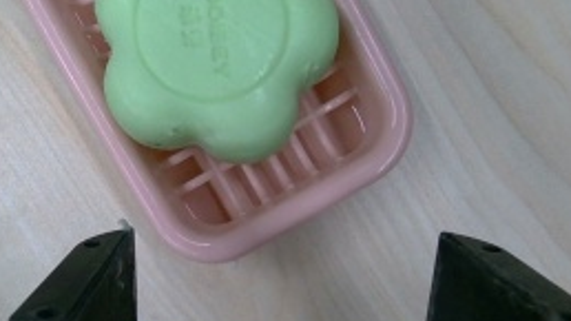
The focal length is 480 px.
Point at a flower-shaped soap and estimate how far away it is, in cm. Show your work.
Pixel: (217, 27)
Endpoints: (111, 60), (330, 60)
Span in pixels = 330 - 111 = 219 px
True span ≈ 5.6 cm
Distance = focal length · true span / span in pixels = 480 · 5.6 / 219 = 12.3 cm
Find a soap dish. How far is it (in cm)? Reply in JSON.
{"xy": [222, 206], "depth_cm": 16.4}
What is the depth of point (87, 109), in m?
0.14
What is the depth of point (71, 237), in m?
0.17
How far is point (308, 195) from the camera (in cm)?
14.1
